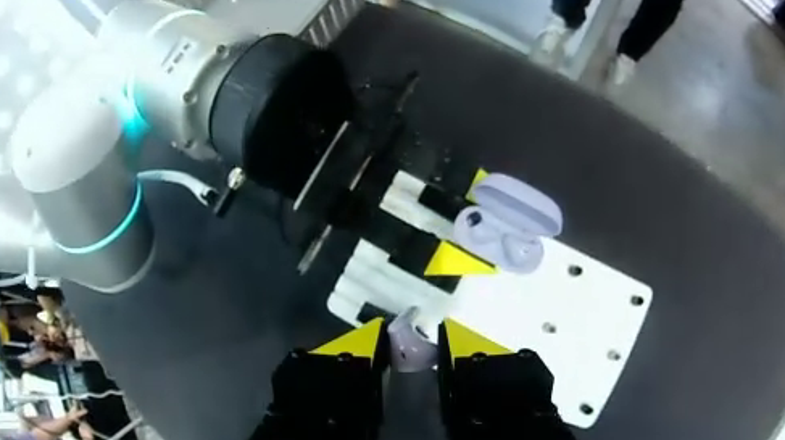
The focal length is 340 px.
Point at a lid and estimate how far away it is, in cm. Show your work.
Location: (502, 194)
Endpoints: (479, 182), (561, 228)
Size in the image = sqrt((561 - 479)^2 + (228 - 182)^2) = 94 px
Physical size: about 4.6 cm
Distance from the camera = focal length * physical size / size in the image = 340 * 4.6 / 94 = 16.6 cm
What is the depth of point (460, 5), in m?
1.246
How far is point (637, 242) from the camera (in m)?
0.307
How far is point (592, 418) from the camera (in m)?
0.259
